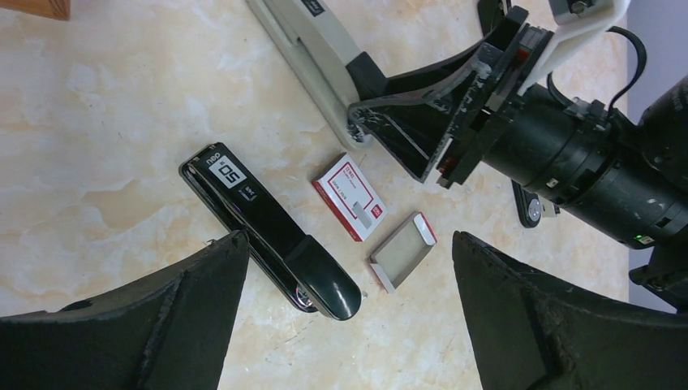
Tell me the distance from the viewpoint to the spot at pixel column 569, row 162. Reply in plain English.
The camera is 19.4 cm from the spot at pixel column 569, row 162.
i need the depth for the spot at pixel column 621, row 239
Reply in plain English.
20.4 cm.
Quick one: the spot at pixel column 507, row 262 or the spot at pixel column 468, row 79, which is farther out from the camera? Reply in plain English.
It would be the spot at pixel column 468, row 79.
